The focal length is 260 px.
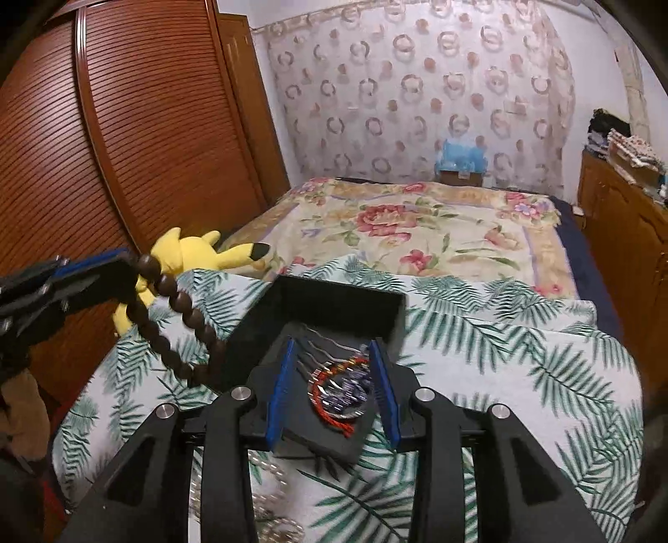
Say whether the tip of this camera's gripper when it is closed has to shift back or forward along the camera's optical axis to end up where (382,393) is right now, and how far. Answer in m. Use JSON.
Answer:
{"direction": "back", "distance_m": 0.042}

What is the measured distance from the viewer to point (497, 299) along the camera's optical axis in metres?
0.473

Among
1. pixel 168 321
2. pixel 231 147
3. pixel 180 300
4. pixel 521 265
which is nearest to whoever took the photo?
pixel 180 300

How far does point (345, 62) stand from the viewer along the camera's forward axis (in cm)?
138.6

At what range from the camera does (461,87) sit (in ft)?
3.972

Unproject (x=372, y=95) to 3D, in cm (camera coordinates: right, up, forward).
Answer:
(29.4, 136.3, 151.0)

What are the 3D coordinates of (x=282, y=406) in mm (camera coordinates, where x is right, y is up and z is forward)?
(-18, -44, 82)

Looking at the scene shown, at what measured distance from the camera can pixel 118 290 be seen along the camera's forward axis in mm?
92

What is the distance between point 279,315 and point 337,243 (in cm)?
70.2

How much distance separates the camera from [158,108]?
661mm

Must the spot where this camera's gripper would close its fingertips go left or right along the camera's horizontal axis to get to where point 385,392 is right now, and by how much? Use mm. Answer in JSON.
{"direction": "right", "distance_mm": 18}

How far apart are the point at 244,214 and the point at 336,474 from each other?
49.82 inches

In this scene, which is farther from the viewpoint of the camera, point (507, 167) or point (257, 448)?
point (507, 167)

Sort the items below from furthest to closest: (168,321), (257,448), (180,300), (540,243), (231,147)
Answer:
(231,147)
(540,243)
(168,321)
(180,300)
(257,448)

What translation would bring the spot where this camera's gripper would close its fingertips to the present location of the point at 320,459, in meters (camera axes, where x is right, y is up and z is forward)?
(-0.010, -0.099, 0.033)

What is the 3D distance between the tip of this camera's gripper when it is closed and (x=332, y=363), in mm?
89

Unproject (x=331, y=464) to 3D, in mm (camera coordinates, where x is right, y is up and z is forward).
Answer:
(-1, -137, 158)

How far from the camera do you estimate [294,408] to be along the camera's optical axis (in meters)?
0.193

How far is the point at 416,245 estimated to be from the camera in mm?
832

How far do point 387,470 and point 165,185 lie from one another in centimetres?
109.2

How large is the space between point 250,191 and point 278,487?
1.323 meters

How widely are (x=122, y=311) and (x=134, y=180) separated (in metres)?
0.505

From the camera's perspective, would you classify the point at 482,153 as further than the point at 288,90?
No

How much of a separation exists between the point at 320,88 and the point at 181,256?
178.0 centimetres

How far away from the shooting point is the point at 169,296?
4.53 inches

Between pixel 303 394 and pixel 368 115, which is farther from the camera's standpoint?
pixel 368 115

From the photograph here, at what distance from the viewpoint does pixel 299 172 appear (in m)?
2.236
